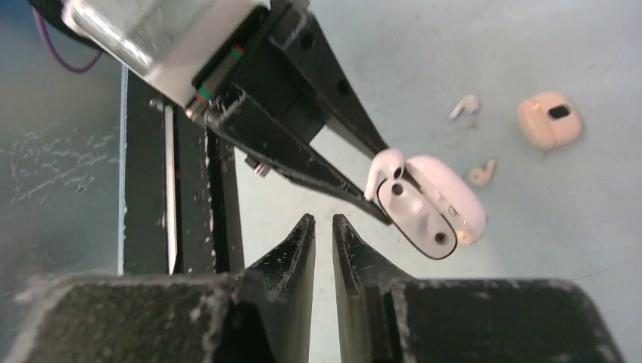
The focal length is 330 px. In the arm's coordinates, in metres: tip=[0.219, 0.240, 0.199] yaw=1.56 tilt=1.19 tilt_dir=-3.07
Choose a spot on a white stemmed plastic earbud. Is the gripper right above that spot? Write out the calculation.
White stemmed plastic earbud: pixel (480, 175)
Where the gripper would land: (365, 253)
Gap right in the picture ≈ 0.114 m
Gap up in the picture ≈ 0.069 m
Picture right, in the arm's axes = (cos(yaw), sin(yaw)) = (cos(1.56), sin(1.56)) = (0.011, 1.000)
Picture up, in the arm's axes = (-sin(yaw), cos(yaw)) = (-1.000, 0.011)
Move = gap right · picture right + gap up · picture up = 0.114 · (0.011, 1.000) + 0.069 · (-1.000, 0.011) = (-0.068, 0.115) m
Target = tip + move = (0.219, 0.240) + (-0.068, 0.115) = (0.151, 0.355) m
Length of the move = √((-0.068)² + 0.115²) = 0.134 m
Lined up (within 0.02 m)? 0.134 ≥ 0.02, so no
